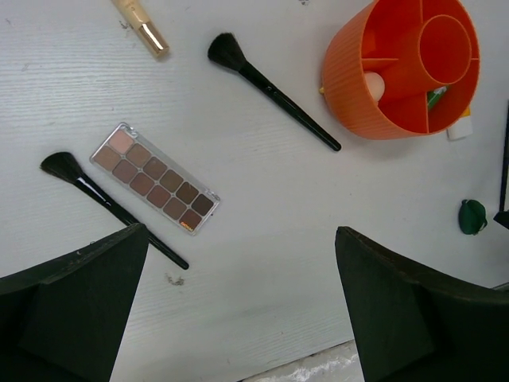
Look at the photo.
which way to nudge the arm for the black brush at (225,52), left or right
left
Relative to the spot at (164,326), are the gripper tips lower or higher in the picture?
higher
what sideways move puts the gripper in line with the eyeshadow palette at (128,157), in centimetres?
12.0 centimetres to the left
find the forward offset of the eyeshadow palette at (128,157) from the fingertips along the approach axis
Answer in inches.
5.8 inches
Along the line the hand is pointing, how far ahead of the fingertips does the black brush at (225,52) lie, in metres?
0.240 metres
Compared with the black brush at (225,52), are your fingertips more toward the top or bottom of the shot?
bottom
